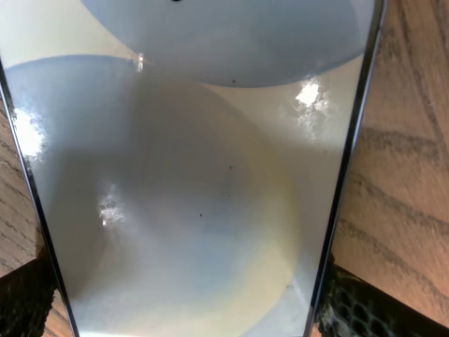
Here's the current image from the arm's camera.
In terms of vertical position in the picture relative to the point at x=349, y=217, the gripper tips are further down.
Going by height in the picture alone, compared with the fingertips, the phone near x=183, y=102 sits higher.
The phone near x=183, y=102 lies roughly 5.7cm from the fingertips.
